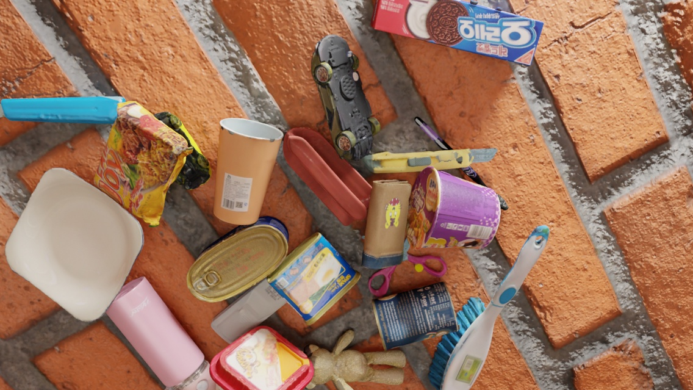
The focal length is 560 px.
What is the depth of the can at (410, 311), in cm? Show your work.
Opposite edges: (376, 324), (452, 304)
Real size across the view ≈ 11.3 cm
Size in the image = √((452 - 376)² + (324 - 304)²) = 79 px
Distance from the camera = focal length · real size / size in the image = 560 · 11.3 / 79 = 80.1 cm
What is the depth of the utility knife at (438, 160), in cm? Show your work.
Opposite edges: (364, 163), (492, 158)
Real size across the view ≈ 17.5 cm
Size in the image = √((492 - 364)² + (163 - 158)²) = 128 px
Distance from the camera = focal length · real size / size in the image = 560 · 17.5 / 128 = 76.6 cm
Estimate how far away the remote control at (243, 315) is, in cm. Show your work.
Opposite edges: (218, 335), (275, 290)
Real size across the view ≈ 10.4 cm
Size in the image = √((275 - 218)² + (335 - 290)²) = 73 px
Distance from the camera = focal length · real size / size in the image = 560 · 10.4 / 73 = 79.8 cm
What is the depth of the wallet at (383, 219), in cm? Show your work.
Opposite edges: (391, 179), (382, 268)
Real size across the view ≈ 11.9 cm
Size in the image = √((391 - 382)² + (268 - 179)²) = 89 px
Distance from the camera = focal length · real size / size in the image = 560 · 11.9 / 89 = 74.9 cm
